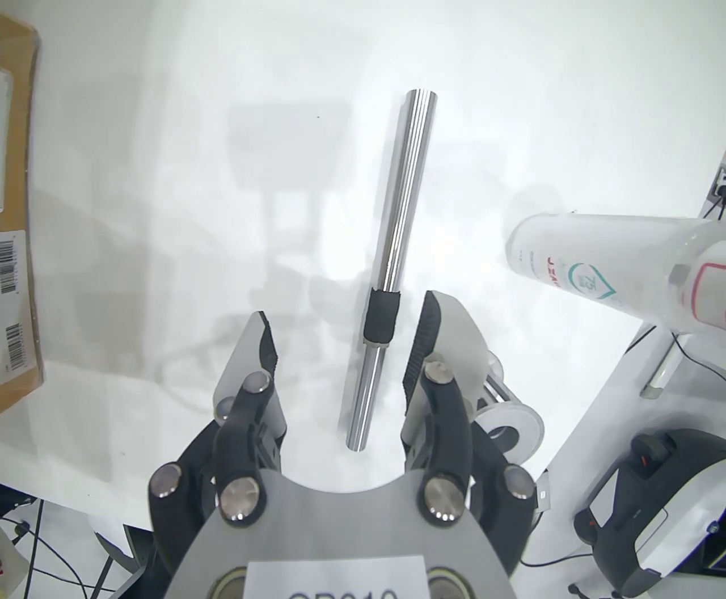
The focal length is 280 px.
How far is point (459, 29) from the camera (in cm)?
13.3
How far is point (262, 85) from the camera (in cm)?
14.0
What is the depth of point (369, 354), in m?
0.18
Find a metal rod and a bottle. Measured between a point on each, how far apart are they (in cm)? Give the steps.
Metal rod: pixel (404, 187), depth: about 15.5 cm
Bottle: pixel (602, 267), depth: about 11.0 cm
Difference across the image: about 9.1 cm
Depth difference = 15.5 - 11.0 = 4.5 cm
Total distance = sqrt(difference across the image^2 + depth difference^2) = sqrt(9.1^2 + 4.5^2) = 10.2 cm
